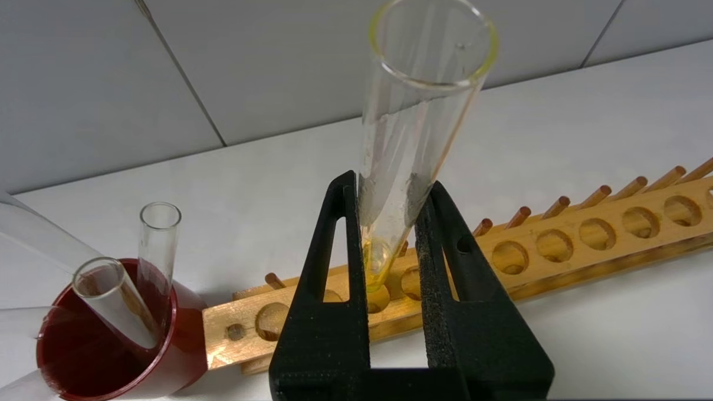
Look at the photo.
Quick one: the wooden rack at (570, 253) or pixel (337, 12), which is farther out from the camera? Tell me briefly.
Pixel (337, 12), by depth.

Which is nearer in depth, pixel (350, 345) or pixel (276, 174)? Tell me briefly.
Pixel (350, 345) is nearer the lens.

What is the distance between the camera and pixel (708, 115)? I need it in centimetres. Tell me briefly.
Roughly 38.7 centimeters from the viewpoint.

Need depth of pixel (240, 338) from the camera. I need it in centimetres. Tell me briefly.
I'd say 21.9 centimeters.

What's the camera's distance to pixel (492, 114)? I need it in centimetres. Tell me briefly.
The depth is 39.7 centimeters.

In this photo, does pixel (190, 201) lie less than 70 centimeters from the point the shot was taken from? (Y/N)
Y

